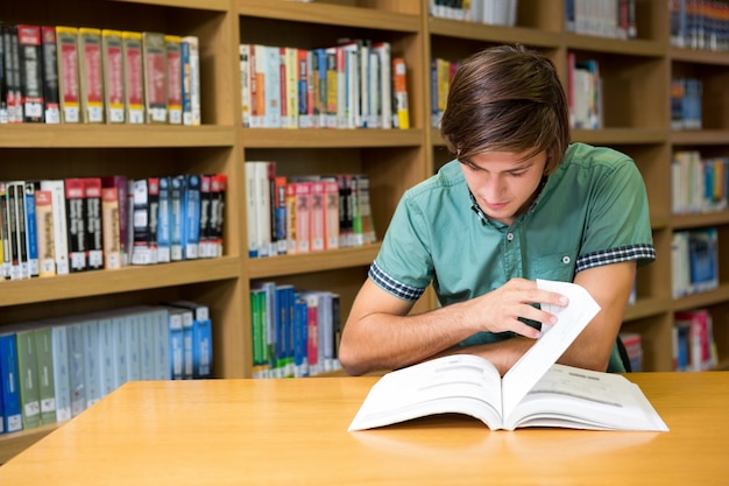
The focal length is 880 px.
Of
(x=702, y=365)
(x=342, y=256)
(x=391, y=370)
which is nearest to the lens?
(x=391, y=370)

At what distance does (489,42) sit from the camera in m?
3.40

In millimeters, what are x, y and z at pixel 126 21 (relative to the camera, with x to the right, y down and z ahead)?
(-720, -669, 2660)

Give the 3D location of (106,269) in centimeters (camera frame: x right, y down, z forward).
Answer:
(-69, 7, 235)

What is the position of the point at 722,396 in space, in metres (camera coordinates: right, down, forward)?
(0.58, 0.25, 1.43)

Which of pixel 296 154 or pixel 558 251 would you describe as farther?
pixel 296 154

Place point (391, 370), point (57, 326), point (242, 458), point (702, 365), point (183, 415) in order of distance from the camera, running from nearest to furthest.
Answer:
point (242, 458), point (183, 415), point (391, 370), point (57, 326), point (702, 365)

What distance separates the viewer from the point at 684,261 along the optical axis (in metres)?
4.10

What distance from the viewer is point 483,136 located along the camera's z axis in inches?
57.6

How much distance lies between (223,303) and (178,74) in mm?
695

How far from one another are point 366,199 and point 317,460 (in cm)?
191

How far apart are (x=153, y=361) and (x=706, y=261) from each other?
283cm

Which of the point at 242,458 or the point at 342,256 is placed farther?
the point at 342,256

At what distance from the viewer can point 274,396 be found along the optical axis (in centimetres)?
149

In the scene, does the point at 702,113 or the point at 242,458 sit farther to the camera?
the point at 702,113

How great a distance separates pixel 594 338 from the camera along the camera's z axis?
158 cm

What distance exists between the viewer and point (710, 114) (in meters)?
4.57

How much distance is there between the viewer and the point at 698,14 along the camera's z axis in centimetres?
405

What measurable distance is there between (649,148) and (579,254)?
2.46m

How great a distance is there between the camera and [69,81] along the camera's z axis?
2270 millimetres

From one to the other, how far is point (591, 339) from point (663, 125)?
265 centimetres

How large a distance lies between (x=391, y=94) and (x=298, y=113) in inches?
16.2

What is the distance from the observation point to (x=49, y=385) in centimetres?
231
